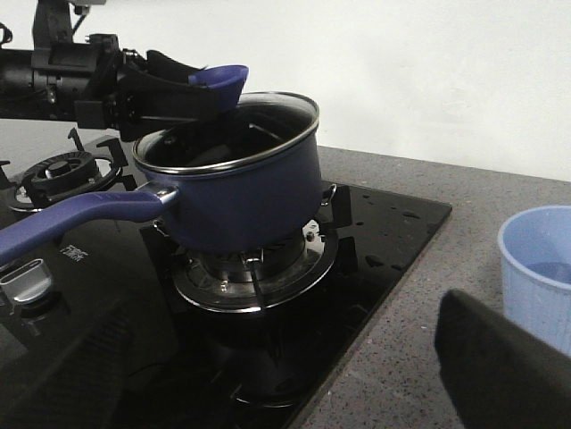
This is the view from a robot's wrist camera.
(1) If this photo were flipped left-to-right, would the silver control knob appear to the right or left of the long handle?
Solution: right
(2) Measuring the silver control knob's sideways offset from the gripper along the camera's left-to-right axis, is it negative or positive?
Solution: negative
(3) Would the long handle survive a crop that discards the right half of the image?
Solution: yes
